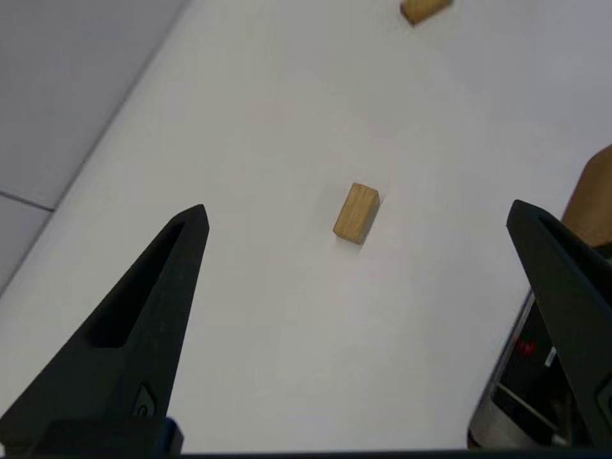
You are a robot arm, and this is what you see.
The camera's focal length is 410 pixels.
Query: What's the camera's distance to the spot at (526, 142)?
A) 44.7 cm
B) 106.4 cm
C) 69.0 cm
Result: A)
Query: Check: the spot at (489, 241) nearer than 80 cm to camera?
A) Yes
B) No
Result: A)
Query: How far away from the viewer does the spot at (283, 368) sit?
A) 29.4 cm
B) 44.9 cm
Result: B)
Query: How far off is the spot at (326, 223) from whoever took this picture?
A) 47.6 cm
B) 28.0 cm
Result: A)
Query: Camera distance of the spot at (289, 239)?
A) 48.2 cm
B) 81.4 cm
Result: A)
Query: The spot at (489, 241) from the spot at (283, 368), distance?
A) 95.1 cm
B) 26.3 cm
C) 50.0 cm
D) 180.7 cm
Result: B)
